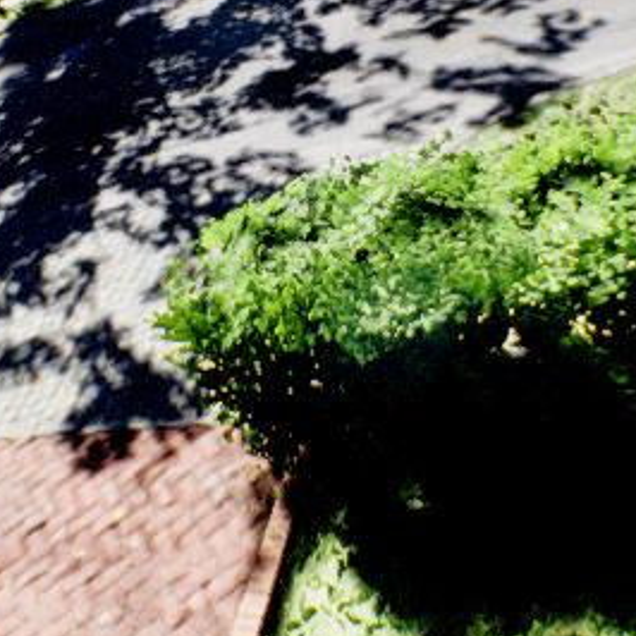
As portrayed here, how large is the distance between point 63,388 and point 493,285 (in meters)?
5.15

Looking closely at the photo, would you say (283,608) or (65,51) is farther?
(65,51)

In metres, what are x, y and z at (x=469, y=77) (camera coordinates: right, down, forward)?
(1.68, -2.66, 8.09)

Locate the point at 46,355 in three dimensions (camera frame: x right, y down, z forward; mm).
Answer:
(-2817, 317, 8182)

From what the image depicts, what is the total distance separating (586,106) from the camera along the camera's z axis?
6.80 metres

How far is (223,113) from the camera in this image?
10170 millimetres

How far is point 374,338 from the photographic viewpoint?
4226 mm

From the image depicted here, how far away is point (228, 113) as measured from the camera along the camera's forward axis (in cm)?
1010

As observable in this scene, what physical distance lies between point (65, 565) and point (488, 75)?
6.02 metres

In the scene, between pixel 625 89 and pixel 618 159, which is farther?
pixel 625 89

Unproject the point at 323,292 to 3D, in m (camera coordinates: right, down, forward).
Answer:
(0.03, -0.17, 4.27)

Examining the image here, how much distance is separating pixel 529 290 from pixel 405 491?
6.11 feet

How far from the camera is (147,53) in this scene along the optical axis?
521 inches

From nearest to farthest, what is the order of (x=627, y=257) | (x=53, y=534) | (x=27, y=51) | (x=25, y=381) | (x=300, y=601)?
(x=627, y=257), (x=300, y=601), (x=53, y=534), (x=25, y=381), (x=27, y=51)

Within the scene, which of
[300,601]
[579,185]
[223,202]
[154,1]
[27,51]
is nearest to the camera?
[579,185]

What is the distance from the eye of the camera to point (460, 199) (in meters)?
4.46

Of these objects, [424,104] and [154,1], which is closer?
[424,104]

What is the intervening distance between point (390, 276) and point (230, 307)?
3.31 feet

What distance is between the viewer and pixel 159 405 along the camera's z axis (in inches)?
274

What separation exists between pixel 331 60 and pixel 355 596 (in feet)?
23.1

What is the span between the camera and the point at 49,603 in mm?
5924

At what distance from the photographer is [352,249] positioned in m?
4.47

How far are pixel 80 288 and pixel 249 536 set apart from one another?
4202mm
